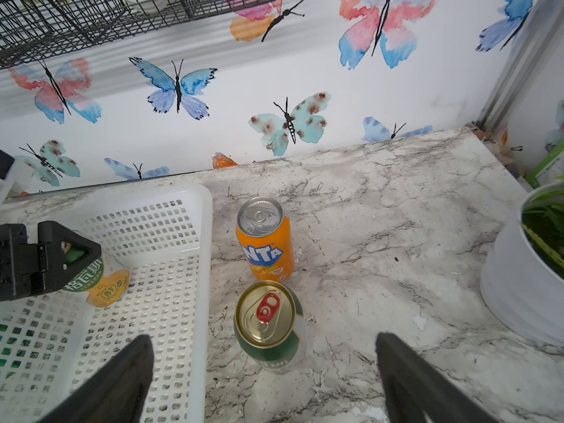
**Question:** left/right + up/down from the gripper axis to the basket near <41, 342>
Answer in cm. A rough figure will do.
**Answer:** Move 27cm left and 18cm down.

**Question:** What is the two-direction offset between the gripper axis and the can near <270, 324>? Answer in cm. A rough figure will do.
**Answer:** It's 1cm right and 8cm down.

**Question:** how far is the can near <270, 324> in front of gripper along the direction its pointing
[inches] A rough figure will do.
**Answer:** Roughly 3in ahead of the tips.

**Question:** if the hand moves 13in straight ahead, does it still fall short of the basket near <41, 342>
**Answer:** No

